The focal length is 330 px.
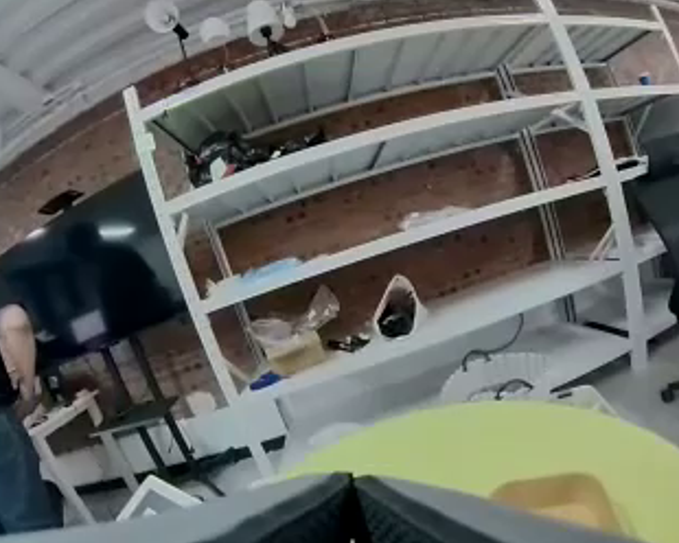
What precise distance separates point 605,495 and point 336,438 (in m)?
1.31

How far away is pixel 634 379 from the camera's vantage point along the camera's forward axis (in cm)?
130.3

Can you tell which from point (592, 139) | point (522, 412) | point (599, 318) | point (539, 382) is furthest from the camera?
point (599, 318)

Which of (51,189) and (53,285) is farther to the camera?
(51,189)

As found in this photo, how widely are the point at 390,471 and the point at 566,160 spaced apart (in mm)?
2368

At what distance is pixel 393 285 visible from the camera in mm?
1415

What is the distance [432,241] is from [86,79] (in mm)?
2409

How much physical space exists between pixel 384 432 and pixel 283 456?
48.13 inches

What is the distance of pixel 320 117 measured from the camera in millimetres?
1897

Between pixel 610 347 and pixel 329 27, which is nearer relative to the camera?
pixel 610 347

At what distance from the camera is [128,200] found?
1391mm

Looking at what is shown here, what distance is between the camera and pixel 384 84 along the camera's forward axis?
5.839ft

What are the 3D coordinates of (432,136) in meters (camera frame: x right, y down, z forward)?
(0.427, -0.632, 1.477)

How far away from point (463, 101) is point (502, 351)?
157.2cm

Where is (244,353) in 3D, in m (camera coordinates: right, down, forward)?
(-0.569, 0.481, 1.880)

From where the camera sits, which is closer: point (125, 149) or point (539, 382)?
point (539, 382)

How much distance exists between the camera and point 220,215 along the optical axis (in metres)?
1.69

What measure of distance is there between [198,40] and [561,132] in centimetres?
238.9

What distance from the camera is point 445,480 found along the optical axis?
36.2cm

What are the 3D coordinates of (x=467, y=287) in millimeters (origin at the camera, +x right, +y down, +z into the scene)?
(796, 92, 1976)

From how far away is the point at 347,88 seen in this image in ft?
5.60

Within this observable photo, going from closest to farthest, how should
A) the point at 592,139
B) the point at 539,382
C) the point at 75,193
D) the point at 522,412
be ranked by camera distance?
the point at 522,412
the point at 539,382
the point at 592,139
the point at 75,193

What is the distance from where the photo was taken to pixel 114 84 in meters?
1.74
